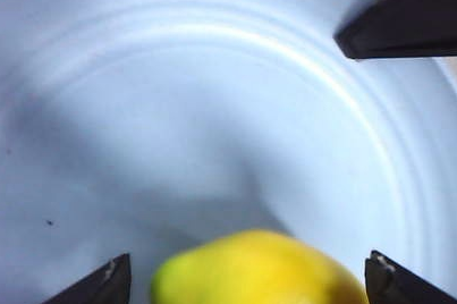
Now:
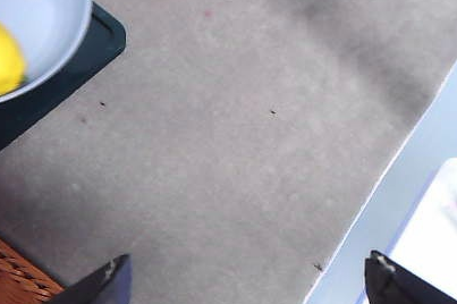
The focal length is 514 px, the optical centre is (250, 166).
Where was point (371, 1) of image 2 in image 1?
out of view
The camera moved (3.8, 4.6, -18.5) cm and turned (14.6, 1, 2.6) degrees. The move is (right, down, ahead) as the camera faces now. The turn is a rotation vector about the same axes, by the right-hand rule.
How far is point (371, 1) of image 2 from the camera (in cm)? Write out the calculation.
In image 1: out of view, so can't triangulate
Depth by eye ≈ 63.5 cm
